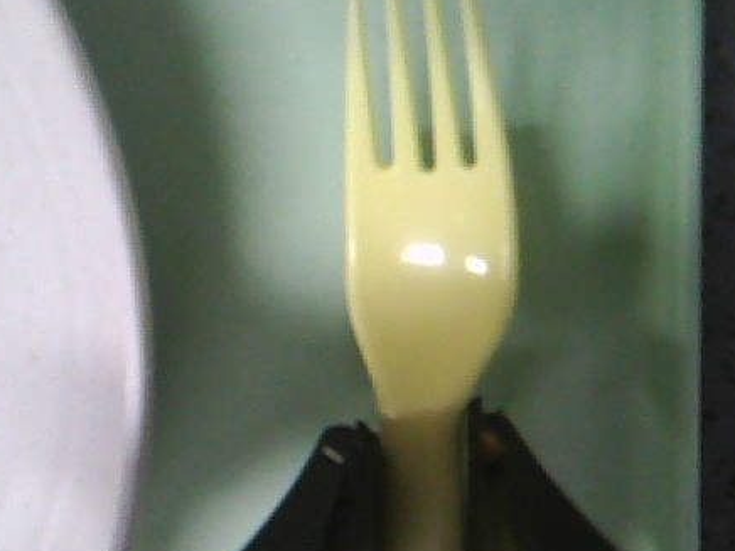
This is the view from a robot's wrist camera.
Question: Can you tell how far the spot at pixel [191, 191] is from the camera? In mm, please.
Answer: 141

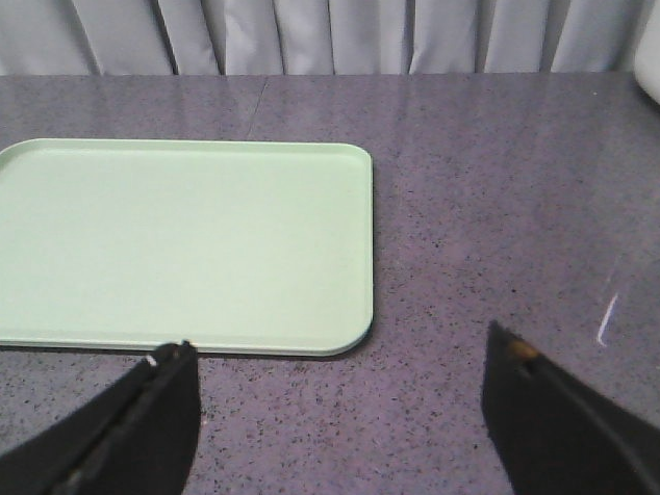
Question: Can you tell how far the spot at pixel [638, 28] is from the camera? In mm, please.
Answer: 645

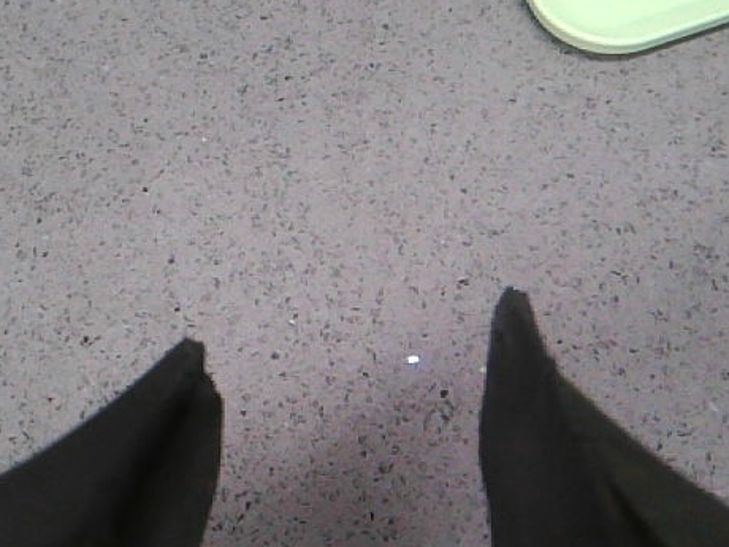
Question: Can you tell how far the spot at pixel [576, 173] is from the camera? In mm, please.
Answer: 296

